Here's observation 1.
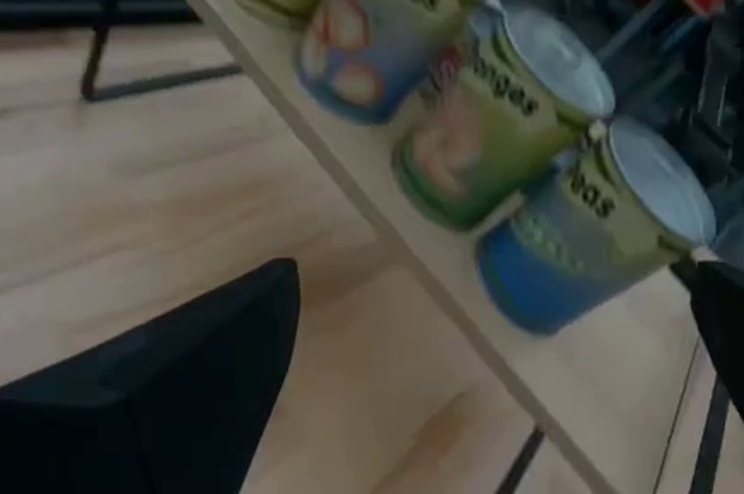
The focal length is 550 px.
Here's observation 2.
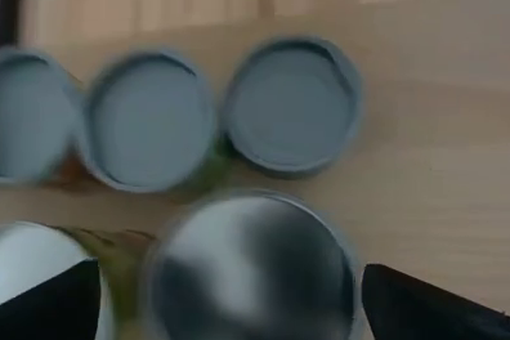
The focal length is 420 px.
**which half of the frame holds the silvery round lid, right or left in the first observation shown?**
Right.

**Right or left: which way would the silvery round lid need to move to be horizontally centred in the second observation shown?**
Right.

